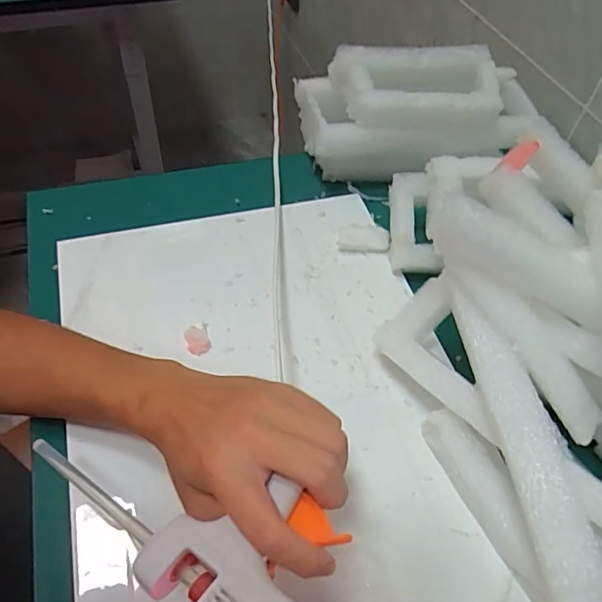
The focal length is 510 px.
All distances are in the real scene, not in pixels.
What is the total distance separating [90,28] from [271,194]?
1.963ft

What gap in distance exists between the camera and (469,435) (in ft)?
1.148

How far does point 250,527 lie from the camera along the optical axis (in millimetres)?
240

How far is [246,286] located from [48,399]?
18.2cm

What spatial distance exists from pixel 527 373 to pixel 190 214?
13.11 inches

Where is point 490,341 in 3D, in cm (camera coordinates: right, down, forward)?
(11.7, 2.5, 31.6)

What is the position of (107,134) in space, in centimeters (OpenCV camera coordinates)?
(-45.8, -39.4, 121.6)

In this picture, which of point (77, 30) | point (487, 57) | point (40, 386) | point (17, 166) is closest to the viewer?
point (40, 386)

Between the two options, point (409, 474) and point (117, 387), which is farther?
point (409, 474)

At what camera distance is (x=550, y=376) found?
305 millimetres

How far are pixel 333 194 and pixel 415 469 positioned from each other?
293 mm

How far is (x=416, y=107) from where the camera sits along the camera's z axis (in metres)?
0.478

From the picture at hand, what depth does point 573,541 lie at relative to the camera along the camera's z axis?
0.908ft

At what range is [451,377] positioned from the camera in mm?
361

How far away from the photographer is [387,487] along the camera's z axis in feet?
1.177

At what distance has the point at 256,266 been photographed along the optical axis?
1.519 ft

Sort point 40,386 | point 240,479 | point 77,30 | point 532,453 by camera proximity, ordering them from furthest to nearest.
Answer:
point 77,30
point 40,386
point 532,453
point 240,479

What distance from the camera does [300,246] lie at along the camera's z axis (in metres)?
0.478

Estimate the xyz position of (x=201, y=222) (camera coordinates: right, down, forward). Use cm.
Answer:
(-9.6, -7.6, 49.7)

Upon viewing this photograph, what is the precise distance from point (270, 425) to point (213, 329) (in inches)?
6.85

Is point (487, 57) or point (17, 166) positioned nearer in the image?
point (487, 57)

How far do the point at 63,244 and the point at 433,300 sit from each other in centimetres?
32.5

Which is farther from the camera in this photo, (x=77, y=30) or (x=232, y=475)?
(x=77, y=30)
